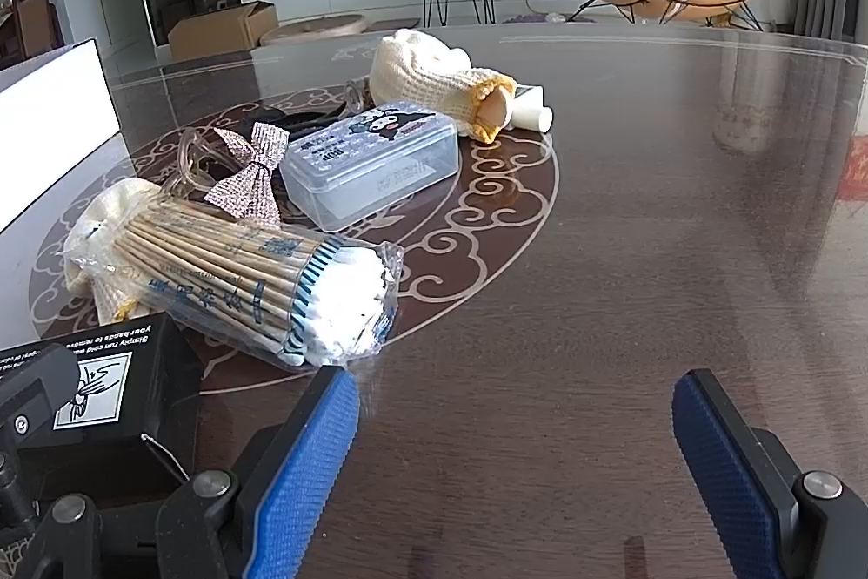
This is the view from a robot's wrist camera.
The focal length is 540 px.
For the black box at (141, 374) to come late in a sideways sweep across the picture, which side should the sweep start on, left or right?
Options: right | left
right
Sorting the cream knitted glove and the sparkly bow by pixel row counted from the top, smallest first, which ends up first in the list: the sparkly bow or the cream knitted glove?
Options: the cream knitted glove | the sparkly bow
the cream knitted glove
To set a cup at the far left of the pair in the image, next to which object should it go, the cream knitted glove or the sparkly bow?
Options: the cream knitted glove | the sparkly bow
the sparkly bow
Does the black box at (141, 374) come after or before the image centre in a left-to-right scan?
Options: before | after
before
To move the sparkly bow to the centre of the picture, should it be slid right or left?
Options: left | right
right
